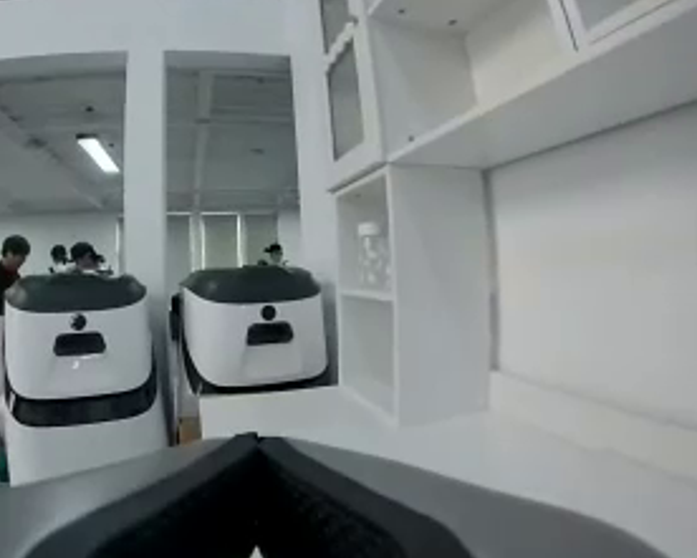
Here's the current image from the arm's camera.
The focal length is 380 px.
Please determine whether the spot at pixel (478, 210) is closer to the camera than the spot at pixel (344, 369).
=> yep
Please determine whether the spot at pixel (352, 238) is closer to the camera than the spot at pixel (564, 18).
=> nope
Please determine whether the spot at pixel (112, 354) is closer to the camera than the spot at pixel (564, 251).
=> nope
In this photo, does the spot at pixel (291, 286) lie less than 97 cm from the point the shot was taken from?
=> nope
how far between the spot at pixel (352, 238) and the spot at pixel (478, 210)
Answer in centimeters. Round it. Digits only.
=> 30
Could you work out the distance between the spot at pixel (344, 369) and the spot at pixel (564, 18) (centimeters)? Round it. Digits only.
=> 81
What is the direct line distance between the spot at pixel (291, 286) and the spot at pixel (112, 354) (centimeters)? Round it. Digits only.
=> 65
